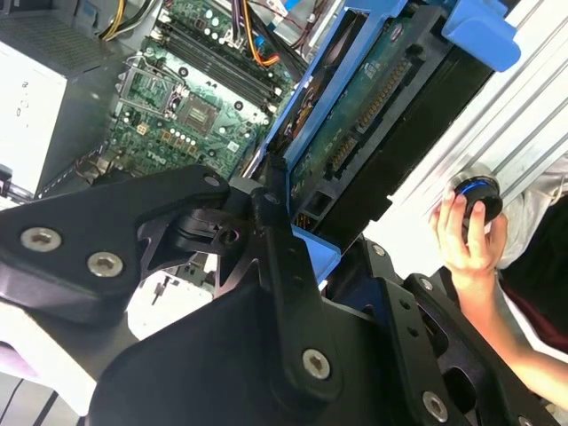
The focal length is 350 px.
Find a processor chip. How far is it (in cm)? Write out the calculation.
Pixel: (198, 114)
Edge pixels: (182, 106), (213, 122)
Span in the image = sqrt((213 - 182)^2 + (122 - 106)^2) = 35 px
Real span ≈ 4.2 cm
Depth = focal length * real span / span in the image = 350 * 4.2 / 35 = 42.0 cm
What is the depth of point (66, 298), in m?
0.061
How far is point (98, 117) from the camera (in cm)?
40.8
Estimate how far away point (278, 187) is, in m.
0.127
